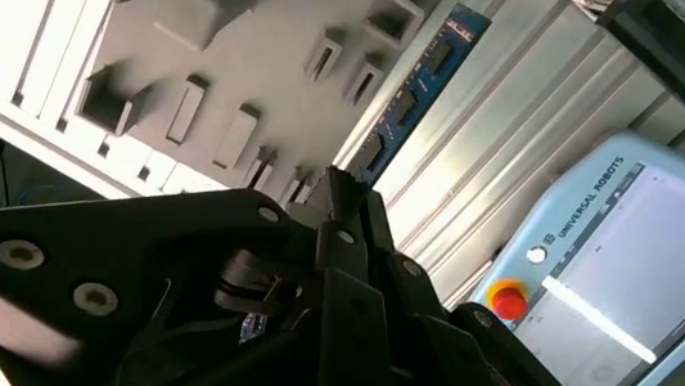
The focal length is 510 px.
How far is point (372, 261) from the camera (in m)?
0.136
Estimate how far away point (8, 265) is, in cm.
7.3
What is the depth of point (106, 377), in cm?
7.4
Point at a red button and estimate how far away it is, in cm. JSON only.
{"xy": [509, 301], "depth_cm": 45.0}
